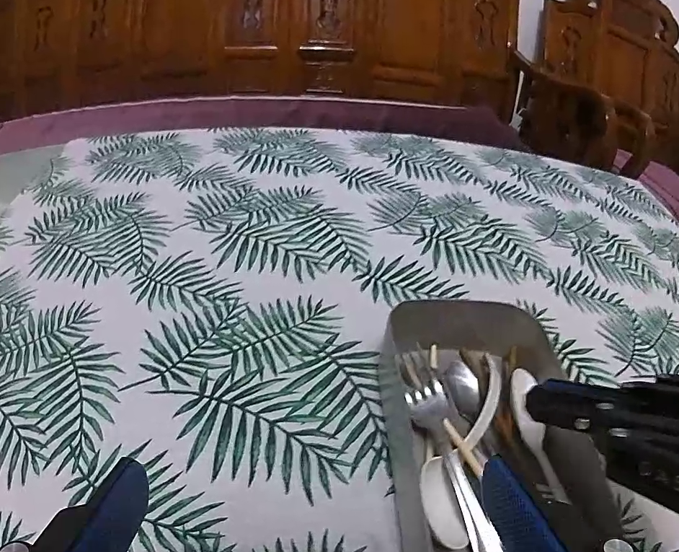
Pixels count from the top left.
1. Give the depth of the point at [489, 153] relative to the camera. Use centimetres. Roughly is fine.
Approximately 72 centimetres.
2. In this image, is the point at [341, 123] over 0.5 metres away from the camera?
yep
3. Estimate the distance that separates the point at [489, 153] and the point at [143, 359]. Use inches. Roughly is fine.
It's about 25 inches.
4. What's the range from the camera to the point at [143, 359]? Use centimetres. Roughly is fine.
31 centimetres, roughly.
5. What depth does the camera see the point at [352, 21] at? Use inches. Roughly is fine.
That's 47 inches.
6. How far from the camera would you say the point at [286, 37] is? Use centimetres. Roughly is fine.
I'd say 119 centimetres.
